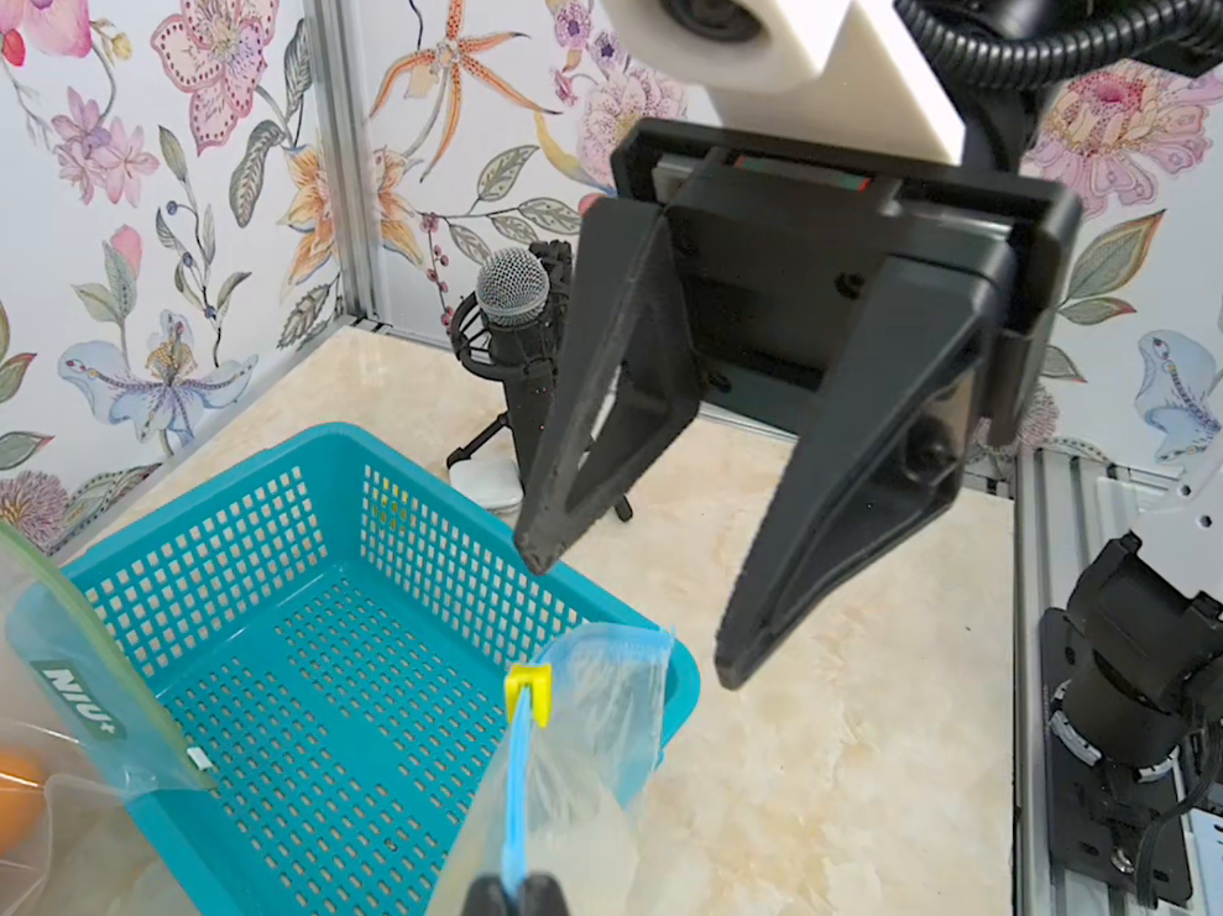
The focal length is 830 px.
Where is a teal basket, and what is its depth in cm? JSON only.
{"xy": [319, 601], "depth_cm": 63.3}
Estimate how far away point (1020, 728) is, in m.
0.56
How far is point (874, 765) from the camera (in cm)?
53.5
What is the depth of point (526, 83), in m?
0.82
